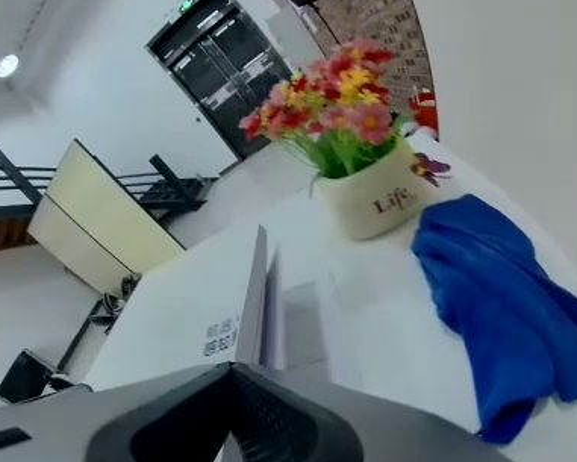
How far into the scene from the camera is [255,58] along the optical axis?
4009mm

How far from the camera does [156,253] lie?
2317 millimetres

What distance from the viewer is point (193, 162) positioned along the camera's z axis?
4.96 metres

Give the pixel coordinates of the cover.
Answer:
(202, 314)

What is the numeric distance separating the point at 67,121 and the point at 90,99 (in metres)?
0.96

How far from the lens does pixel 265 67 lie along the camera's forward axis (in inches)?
162.16

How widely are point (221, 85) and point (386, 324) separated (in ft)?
17.33

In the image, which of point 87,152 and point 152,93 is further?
point 152,93

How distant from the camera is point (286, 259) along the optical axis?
31.8 cm

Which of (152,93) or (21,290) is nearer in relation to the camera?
(21,290)

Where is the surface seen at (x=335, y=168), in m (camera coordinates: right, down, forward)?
(0.054, -0.070, 0.263)

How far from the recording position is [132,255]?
2295 millimetres

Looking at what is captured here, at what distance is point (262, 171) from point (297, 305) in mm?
3582

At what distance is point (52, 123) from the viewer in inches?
138.54

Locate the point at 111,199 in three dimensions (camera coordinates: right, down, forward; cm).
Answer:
(-178.6, -37.6, 189.3)

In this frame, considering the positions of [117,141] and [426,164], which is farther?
[117,141]

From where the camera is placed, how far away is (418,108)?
1.39m

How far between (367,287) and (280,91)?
226 mm
